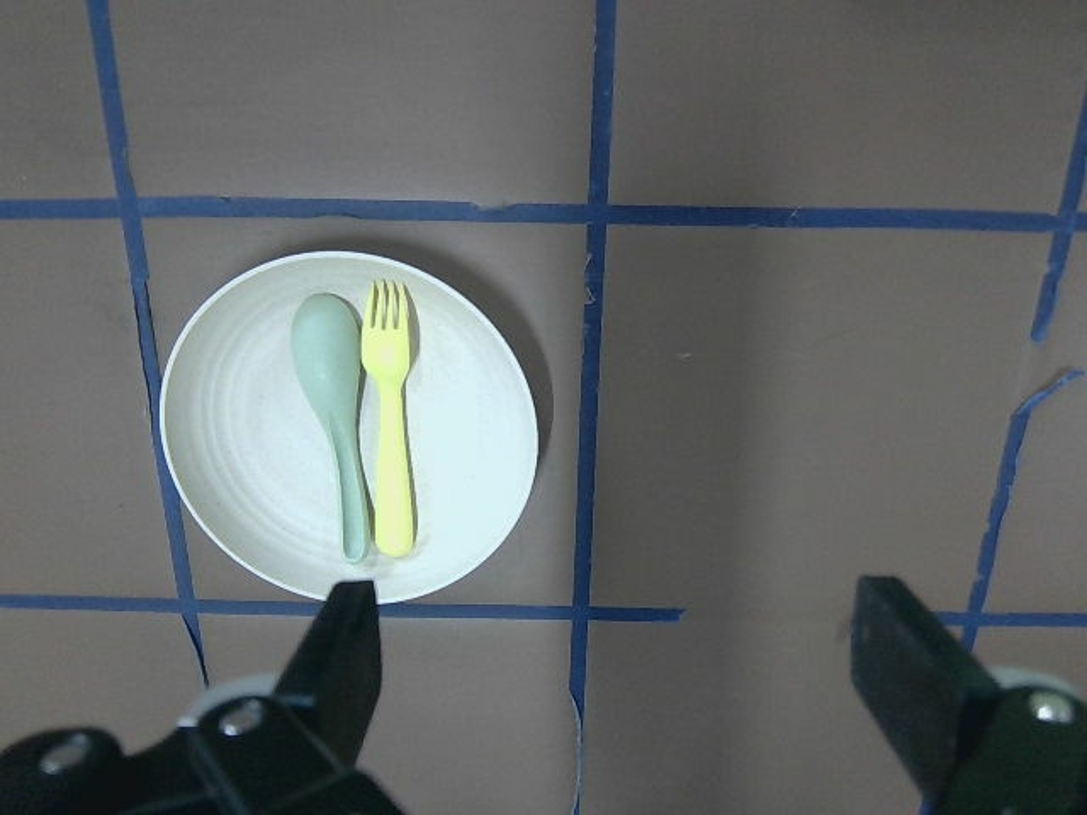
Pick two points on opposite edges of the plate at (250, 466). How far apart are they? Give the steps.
True span: about 19.8 cm
Edge pixels: (161, 416), (537, 436)
Span in pixels = sqrt((537 - 161)^2 + (436 - 416)^2) = 377 px
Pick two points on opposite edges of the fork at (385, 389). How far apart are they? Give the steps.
True span: about 15.6 cm
Edge pixels: (384, 280), (389, 554)
Span in pixels = sqrt((389 - 384)^2 + (554 - 280)^2) = 274 px
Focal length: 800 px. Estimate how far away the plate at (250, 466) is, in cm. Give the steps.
Distance = focal length * true span / span in pixels = 800 * 19.8 / 377 = 42.0 cm
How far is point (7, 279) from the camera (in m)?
0.42
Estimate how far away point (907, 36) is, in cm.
37.7
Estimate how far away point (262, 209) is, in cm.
40.6
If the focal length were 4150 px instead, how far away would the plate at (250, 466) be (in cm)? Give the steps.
Distance = focal length * true span / span in pixels = 4150 * 19.8 / 377 = 218.0 cm
